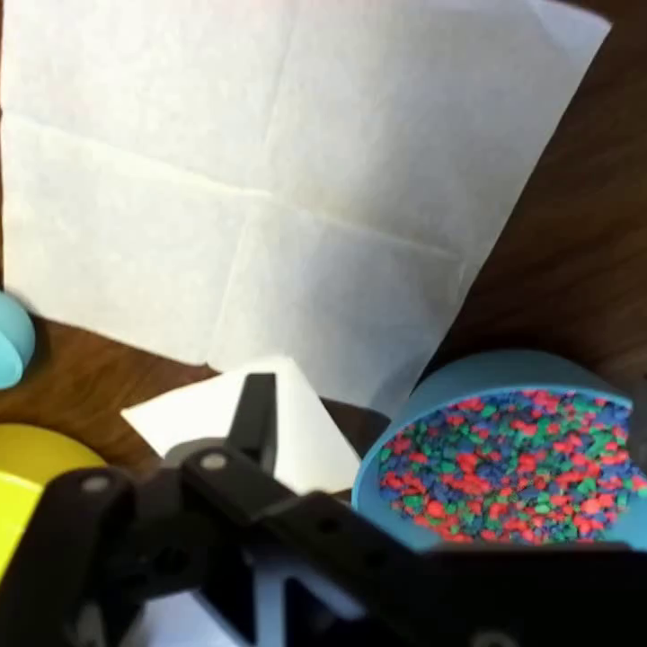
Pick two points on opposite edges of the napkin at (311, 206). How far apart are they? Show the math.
Physical size: about 25.3 cm
Edge pixels: (3, 206), (513, 206)
Size in pixels = 513 - 3 = 510 px
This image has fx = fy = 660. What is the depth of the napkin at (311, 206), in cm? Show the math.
Depth = focal length * physical size / size in pixels = 660 * 25.3 / 510 = 32.7 cm
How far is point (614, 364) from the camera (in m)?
0.36
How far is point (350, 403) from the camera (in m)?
0.40
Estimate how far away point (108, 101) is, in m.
0.30
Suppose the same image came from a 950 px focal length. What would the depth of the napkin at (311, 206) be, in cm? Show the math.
Depth = focal length * physical size / size in pixels = 950 * 25.3 / 510 = 47.1 cm
